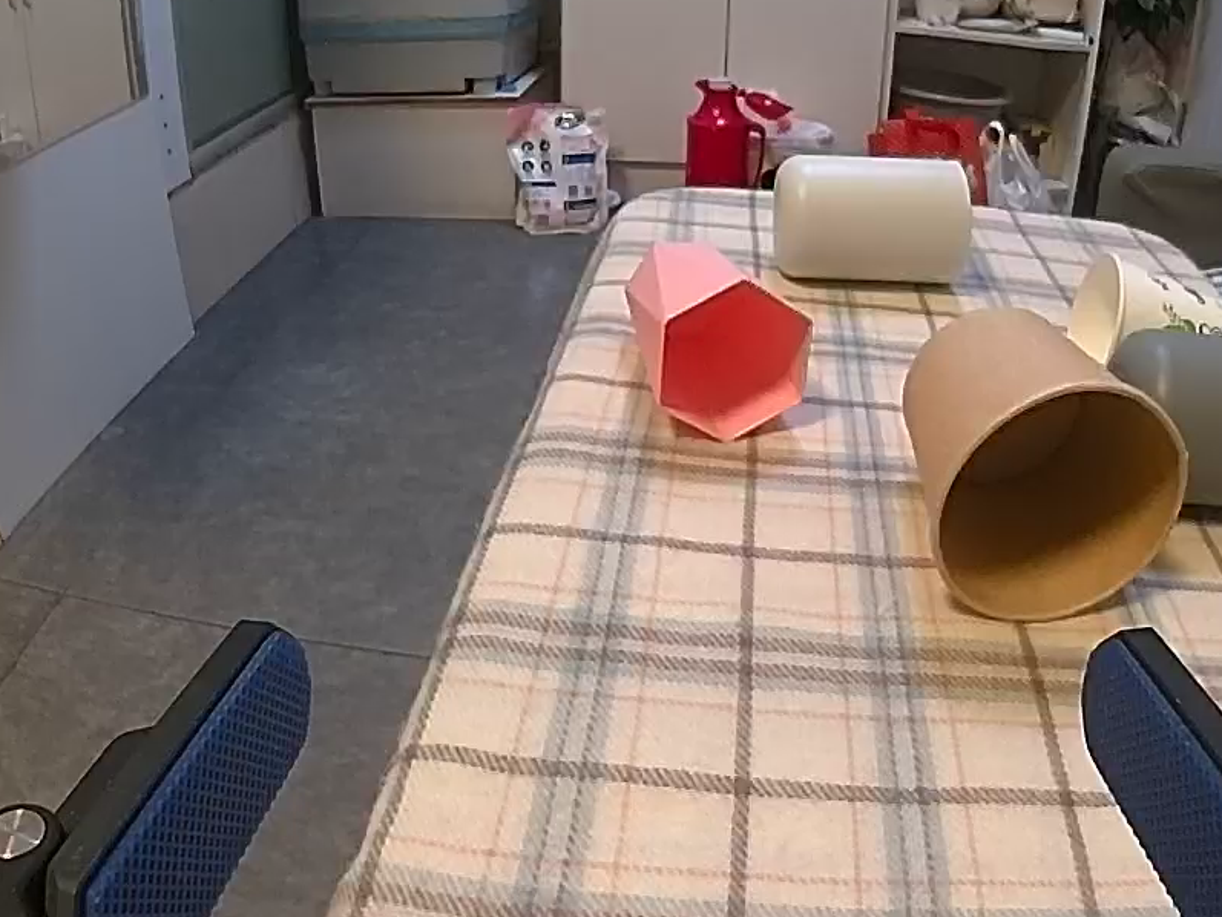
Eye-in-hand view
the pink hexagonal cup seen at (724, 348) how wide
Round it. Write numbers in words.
eight centimetres
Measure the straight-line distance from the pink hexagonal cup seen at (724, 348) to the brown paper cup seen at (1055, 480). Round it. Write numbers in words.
fourteen centimetres
